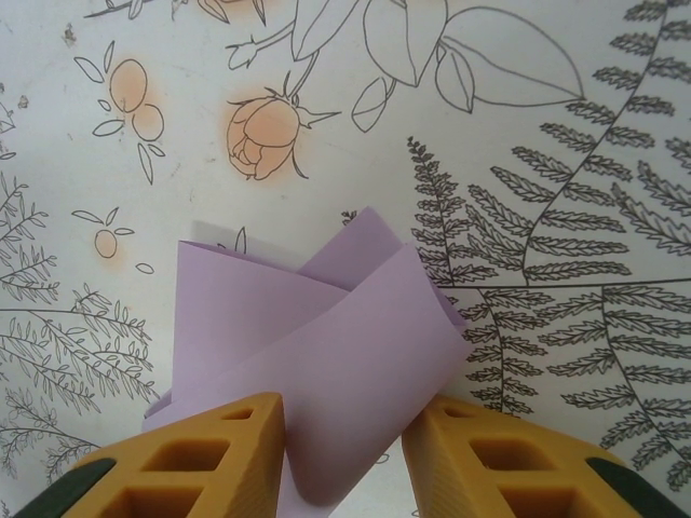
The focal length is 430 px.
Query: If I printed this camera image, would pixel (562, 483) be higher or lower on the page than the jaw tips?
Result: Lower.
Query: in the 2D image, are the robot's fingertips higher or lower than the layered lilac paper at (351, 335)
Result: Lower.
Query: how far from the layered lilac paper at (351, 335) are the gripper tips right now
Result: Approximately 22 mm.
